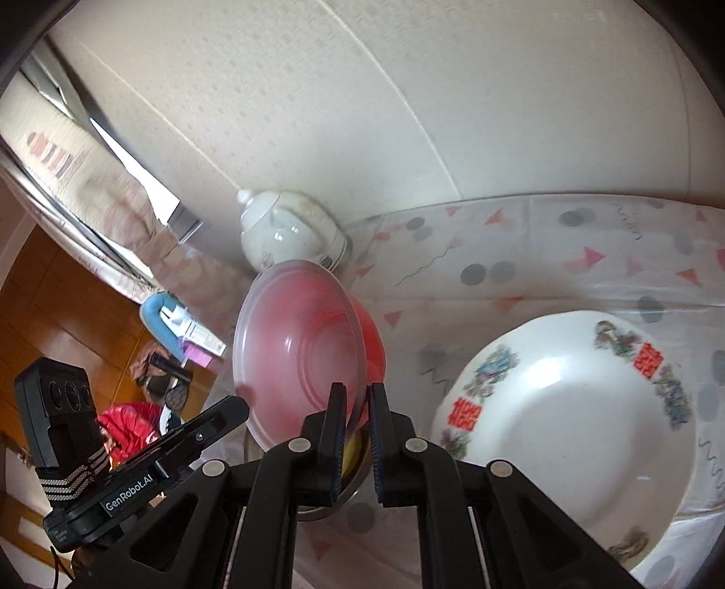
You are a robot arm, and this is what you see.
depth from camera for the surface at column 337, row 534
About 20.8 cm
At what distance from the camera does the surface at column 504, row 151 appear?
About 27.6 cm
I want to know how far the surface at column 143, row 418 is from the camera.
About 112.4 cm
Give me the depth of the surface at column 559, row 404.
About 15.5 cm
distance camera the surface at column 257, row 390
About 18.0 cm
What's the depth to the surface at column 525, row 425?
About 16.3 cm
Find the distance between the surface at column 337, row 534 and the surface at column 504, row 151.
About 47.6 cm
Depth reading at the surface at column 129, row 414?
About 104.5 cm
